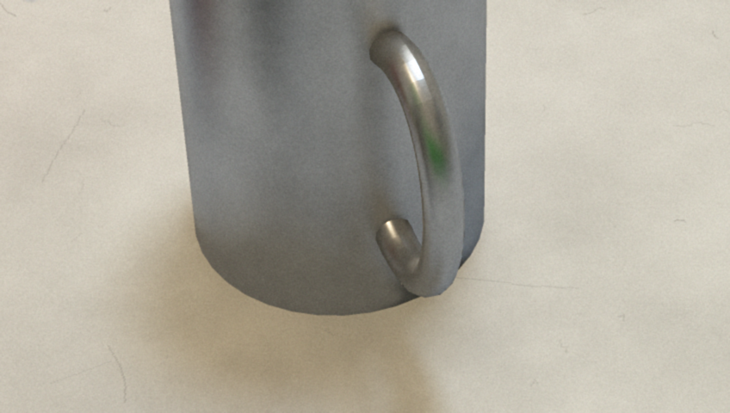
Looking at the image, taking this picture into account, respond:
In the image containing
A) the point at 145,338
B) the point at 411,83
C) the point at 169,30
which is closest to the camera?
the point at 411,83

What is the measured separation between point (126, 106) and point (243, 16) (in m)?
0.135

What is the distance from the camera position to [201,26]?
0.521m

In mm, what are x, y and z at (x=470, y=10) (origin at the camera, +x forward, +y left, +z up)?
(528, -26, 48)

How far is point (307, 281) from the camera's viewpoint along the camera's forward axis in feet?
1.847

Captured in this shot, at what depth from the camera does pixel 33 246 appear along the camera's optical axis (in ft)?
1.947

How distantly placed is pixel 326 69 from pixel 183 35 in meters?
0.042

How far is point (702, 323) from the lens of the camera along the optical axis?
565 millimetres

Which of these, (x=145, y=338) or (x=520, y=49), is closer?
(x=145, y=338)

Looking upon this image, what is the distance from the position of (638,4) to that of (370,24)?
0.587 feet

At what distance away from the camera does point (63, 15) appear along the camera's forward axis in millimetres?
668

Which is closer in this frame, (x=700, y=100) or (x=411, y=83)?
(x=411, y=83)

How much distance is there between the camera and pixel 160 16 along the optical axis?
0.666m

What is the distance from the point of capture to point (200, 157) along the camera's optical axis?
0.558m

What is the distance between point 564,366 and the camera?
0.555m

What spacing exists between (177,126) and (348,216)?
10.0cm

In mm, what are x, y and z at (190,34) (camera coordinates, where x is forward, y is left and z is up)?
(528, 43, 42)
